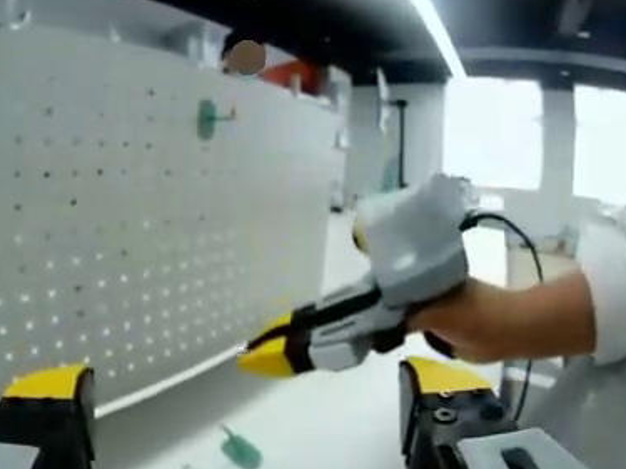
Question: Order the white pegboard near (39, 227) and the green hook near (237, 448) by distance to the camera: which is closest?
Answer: The white pegboard.

Question: What depth does the camera see the white table near (371, 426) at?
Answer: ~0.35m.

Question: Depth reading at the point at (519, 152)?
Answer: ~4.64m.

Question: So how far is the green hook near (237, 448) from the white pegboard near (39, 227)?
Answer: ~0.27m.

Question: How much further away from here is the point at (521, 22) than the point at (199, 44)?
Answer: ~0.59m.

Question: From where the camera is, is the point at (64, 408) the more distant one compared to the point at (386, 177)? Yes or no?
Answer: No.

Question: Work out which of the point at (411, 129) and the point at (100, 286) is closer to the camera.
Answer: The point at (100, 286).

Question: what is distance between the point at (386, 177) and the white table near (371, 426)
Answer: ~2.03m.

